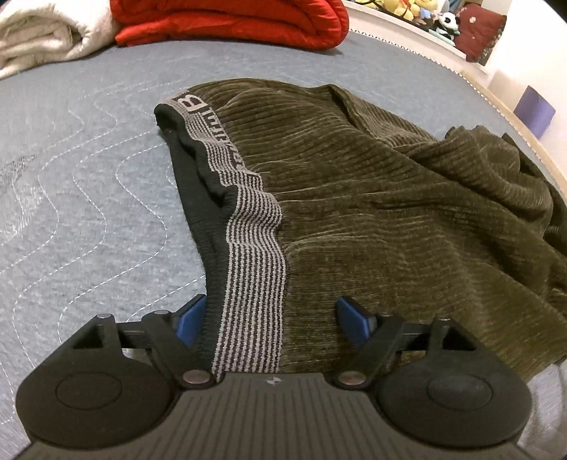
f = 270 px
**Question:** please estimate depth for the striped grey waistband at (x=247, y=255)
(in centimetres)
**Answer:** 14.8cm

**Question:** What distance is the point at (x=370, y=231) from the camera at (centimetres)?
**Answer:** 18.9cm

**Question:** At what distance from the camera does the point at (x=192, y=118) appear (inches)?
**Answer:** 9.1in

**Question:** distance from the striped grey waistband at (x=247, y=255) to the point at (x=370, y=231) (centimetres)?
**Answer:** 9.6cm

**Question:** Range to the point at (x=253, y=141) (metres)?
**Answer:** 0.233m

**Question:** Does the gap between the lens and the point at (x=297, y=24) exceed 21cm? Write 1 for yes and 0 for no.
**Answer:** 1

